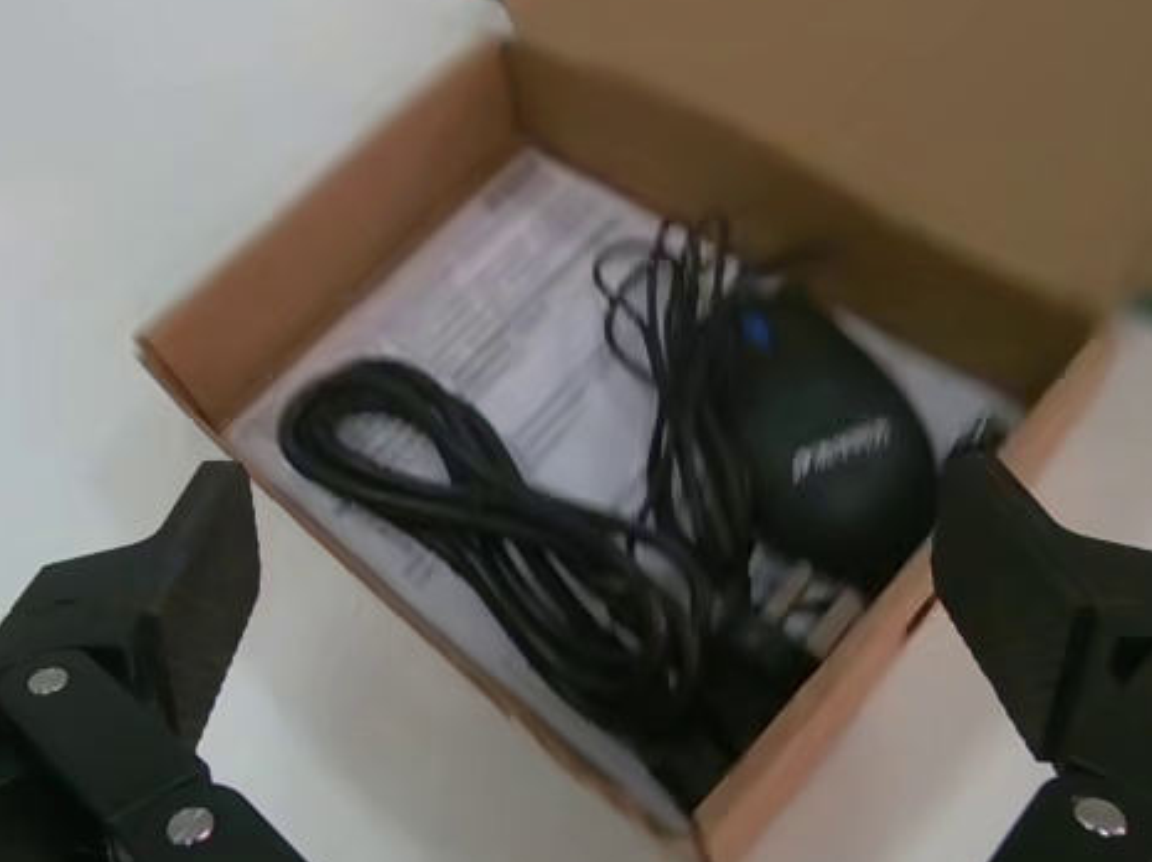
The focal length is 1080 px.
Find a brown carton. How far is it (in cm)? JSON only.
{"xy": [1021, 58], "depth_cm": 33.1}
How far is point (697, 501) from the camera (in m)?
0.323
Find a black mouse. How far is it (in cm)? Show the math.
Location: (818, 412)
Endpoints: (750, 461), (914, 415)
Span in pixels = √((914 − 750)² + (461 − 415)²) = 170 px
Real span ≈ 5.0 cm
Distance = focal length × real span / span in pixels = 1080 × 5.0 / 170 = 31.8 cm
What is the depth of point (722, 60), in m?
0.369
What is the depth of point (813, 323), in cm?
34.6
